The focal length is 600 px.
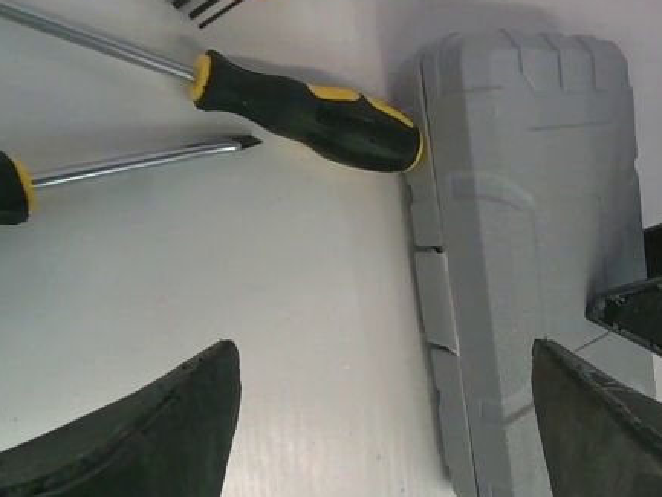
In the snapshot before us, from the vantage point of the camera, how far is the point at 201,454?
0.119 meters

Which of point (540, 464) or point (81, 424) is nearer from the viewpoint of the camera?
point (81, 424)

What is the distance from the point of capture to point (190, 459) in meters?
0.114

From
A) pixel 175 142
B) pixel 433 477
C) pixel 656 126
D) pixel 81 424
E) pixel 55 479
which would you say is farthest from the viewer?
pixel 656 126

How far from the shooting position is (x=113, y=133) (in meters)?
0.182

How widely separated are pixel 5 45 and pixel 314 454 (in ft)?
0.527

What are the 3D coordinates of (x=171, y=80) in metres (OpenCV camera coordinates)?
(-0.049, -0.052, 0.193)

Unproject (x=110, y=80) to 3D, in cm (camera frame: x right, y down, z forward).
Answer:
(-6.3, -4.8, 18.2)

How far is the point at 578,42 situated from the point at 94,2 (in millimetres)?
181

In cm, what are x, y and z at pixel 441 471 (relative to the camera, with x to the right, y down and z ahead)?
(4.9, 10.0, 25.9)

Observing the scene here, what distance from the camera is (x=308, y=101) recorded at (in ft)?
0.646

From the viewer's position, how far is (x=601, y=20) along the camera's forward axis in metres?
0.337

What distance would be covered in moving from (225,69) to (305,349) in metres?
0.099

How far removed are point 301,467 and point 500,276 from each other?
103 mm

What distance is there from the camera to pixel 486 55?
0.701 ft

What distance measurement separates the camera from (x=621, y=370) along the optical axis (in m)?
0.262

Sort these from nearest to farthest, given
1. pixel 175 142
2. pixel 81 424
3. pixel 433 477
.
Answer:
pixel 81 424, pixel 175 142, pixel 433 477

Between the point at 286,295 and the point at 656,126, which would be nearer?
the point at 286,295

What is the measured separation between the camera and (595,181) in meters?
0.247

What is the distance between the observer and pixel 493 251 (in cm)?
21.9

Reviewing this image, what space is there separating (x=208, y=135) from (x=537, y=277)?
5.26 inches

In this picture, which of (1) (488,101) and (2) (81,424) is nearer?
(2) (81,424)
